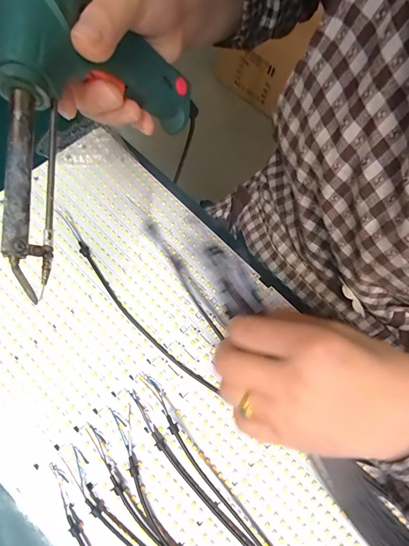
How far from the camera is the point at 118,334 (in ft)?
0.794

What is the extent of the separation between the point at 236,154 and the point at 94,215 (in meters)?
1.256

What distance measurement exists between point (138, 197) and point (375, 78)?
0.594 ft

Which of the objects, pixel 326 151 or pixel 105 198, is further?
pixel 105 198

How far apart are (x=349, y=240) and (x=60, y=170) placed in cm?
24.5

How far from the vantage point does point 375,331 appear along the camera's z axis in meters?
0.319

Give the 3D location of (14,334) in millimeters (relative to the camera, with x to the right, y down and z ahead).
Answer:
(-147, 49, 229)

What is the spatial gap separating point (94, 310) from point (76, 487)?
0.129 m

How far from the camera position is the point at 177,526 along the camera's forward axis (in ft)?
0.628

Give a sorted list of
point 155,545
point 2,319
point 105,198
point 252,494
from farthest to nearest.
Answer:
1. point 105,198
2. point 2,319
3. point 252,494
4. point 155,545

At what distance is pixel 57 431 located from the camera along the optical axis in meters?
0.204

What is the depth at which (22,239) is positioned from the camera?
0.554ft

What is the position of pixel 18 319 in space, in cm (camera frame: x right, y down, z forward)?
(-14.6, 3.8, 23.4)

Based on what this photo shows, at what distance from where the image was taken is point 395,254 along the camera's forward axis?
0.727 ft

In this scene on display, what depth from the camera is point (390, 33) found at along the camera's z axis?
0.201 meters

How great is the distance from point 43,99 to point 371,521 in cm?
34.4

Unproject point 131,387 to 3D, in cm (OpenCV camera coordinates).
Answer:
(-5.6, 8.9, 22.7)

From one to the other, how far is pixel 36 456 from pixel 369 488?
0.805 ft

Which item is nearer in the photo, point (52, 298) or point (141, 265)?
point (52, 298)

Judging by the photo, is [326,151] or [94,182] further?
[94,182]

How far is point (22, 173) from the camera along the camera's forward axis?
0.172 m

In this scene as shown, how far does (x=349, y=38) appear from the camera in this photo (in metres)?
0.218

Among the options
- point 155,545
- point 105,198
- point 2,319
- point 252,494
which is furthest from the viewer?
point 105,198
